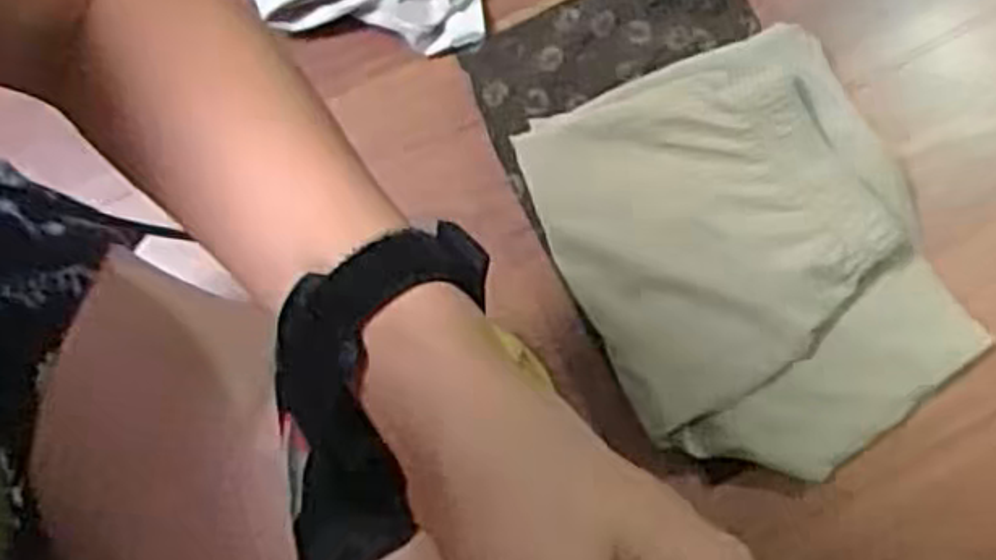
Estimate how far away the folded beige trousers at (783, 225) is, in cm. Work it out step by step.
Endpoints: (649, 72), (856, 456)
Physical size ≈ 33.1 cm
Size in pixels = sqrt((856 - 649)^2 + (456 - 72)^2) = 436 px
Focal length ≈ 1100 px
Distance = focal length * physical size / size in pixels = 1100 * 33.1 / 436 = 83.5 cm
